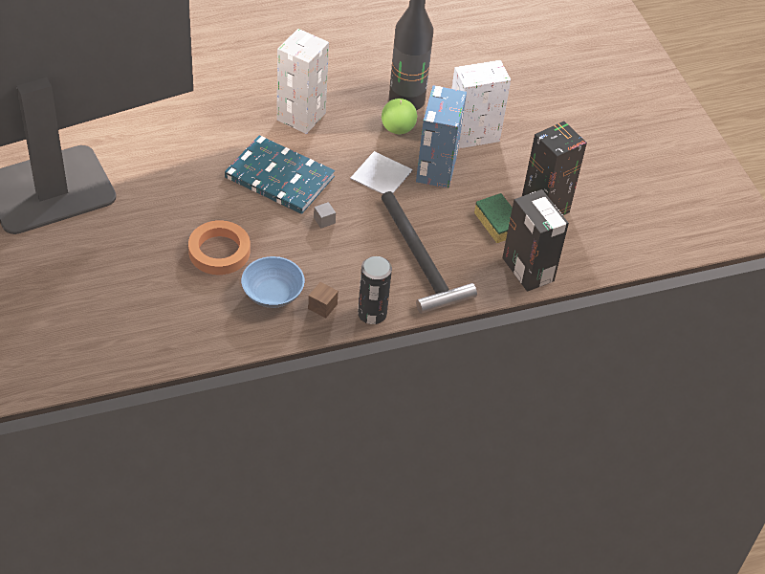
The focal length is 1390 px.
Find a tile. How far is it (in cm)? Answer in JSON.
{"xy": [382, 173], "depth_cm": 273.3}
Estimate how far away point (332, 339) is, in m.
2.467
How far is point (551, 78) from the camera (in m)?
2.950
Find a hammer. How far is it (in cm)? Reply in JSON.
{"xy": [426, 263], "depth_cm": 256.3}
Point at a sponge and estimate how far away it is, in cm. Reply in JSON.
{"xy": [494, 215], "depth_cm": 264.1}
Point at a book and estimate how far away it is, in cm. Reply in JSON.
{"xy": [279, 174], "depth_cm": 269.4}
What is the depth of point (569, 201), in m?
2.672
